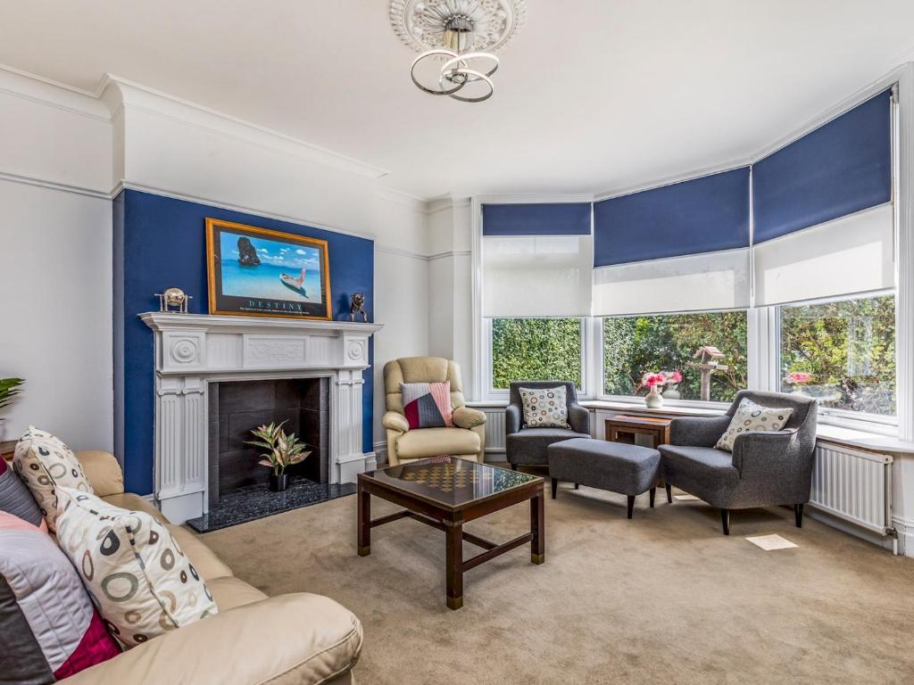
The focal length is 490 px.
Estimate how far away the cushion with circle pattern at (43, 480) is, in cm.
173.2
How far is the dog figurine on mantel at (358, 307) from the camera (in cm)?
444.5
